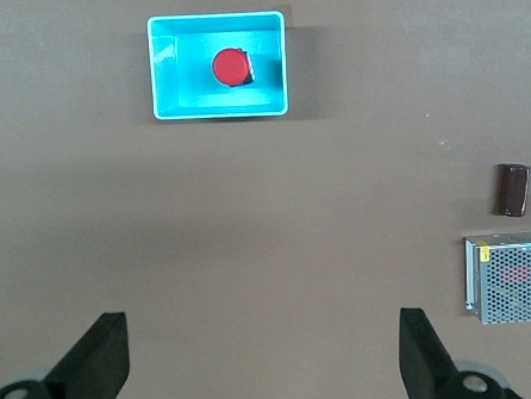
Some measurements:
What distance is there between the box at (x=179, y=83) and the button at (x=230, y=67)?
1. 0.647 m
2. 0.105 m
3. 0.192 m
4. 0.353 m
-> 2.
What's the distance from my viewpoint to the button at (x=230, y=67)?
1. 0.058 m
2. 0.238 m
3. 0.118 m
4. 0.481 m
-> 4.
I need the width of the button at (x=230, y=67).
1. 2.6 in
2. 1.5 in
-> 2.
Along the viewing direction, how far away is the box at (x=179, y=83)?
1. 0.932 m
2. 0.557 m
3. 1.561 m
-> 2.
